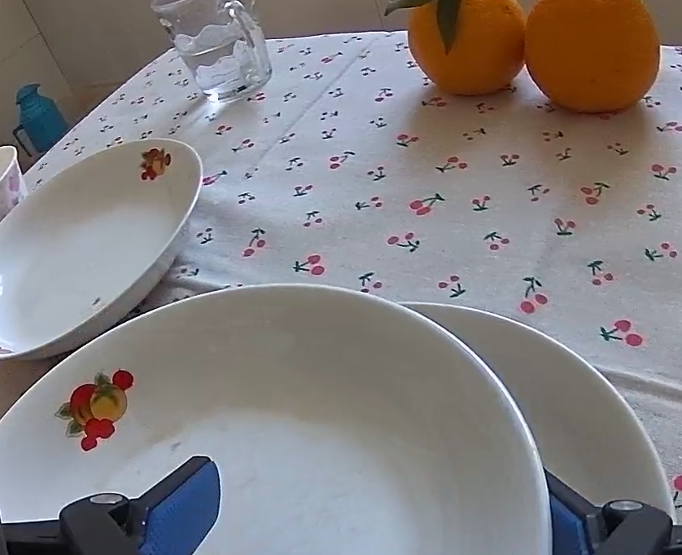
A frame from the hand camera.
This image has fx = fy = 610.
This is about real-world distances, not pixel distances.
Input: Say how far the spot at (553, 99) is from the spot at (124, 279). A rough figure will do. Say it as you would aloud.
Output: eleven inches
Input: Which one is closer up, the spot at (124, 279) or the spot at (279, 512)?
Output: the spot at (279, 512)
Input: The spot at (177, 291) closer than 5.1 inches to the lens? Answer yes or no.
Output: no
